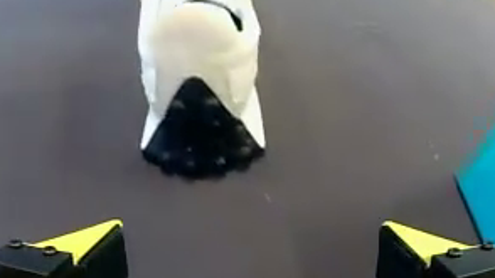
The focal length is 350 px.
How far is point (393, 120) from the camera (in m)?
0.299
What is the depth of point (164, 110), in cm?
21.9
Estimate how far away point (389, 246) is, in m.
0.107
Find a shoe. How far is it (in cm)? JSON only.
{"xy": [199, 29], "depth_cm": 19.4}
